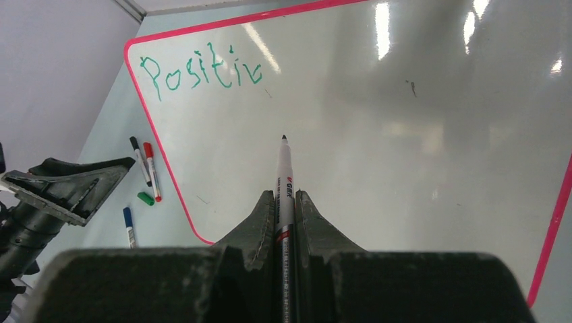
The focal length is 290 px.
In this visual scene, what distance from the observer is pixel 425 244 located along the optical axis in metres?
0.286

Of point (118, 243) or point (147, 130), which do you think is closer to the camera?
point (118, 243)

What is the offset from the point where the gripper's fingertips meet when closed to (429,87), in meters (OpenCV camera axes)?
(0.108, -0.074, 0.070)

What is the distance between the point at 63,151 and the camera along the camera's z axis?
0.727 meters

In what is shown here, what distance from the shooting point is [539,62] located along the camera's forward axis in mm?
185

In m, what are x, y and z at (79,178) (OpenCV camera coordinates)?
(-0.265, 0.020, 0.364)

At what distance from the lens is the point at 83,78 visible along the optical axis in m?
0.739

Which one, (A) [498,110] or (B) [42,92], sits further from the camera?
(B) [42,92]

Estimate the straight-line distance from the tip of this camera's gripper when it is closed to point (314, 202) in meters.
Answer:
0.174

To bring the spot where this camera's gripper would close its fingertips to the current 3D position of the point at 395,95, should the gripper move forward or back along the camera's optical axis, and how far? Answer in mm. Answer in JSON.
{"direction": "forward", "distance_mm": 83}

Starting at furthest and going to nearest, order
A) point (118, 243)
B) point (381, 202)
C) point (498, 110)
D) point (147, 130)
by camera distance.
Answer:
point (147, 130)
point (118, 243)
point (381, 202)
point (498, 110)

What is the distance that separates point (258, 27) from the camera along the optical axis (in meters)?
0.251

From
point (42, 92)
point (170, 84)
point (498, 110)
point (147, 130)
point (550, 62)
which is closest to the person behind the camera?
point (550, 62)

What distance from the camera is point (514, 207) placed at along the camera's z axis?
23.5 centimetres

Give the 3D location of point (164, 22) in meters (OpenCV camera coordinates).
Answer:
(-0.319, -0.363, 0.743)

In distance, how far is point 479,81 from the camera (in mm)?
203

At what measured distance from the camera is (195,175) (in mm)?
384

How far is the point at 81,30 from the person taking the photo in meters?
0.718

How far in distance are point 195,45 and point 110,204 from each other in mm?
462

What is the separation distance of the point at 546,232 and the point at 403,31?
0.201 metres

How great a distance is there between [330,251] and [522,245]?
10.30 inches

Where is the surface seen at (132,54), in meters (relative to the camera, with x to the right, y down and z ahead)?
(-0.177, -0.124, 0.327)

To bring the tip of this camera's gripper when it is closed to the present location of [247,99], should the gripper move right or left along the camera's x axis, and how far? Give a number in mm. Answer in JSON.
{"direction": "left", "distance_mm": 40}

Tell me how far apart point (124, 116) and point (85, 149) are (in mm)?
134

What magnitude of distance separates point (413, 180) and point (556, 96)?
0.112 metres

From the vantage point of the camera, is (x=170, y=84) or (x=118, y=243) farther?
(x=118, y=243)

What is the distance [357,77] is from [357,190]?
0.111 metres
